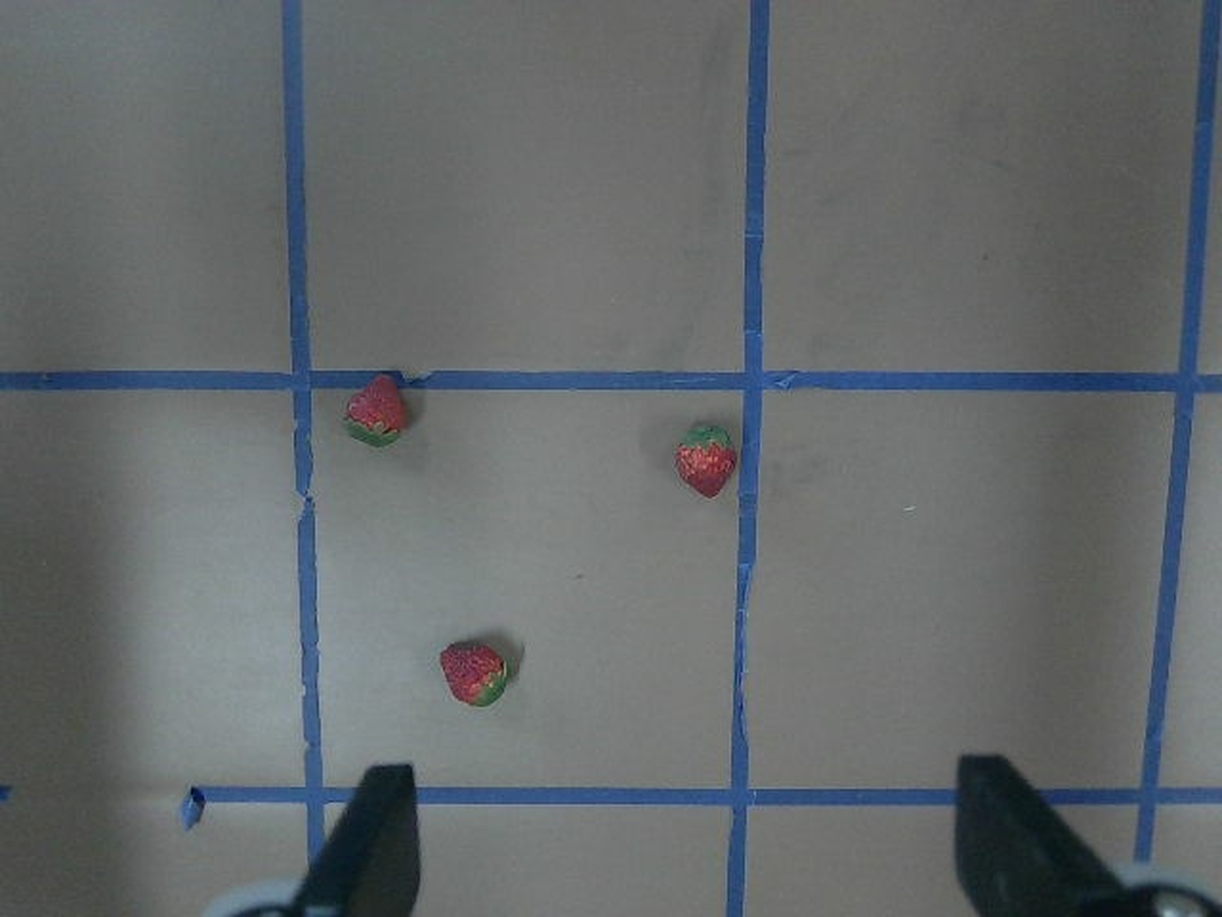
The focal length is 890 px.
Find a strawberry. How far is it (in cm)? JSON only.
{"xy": [707, 457], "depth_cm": 45.1}
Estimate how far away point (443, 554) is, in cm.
48.8
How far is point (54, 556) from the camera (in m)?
0.487
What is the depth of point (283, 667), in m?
0.496
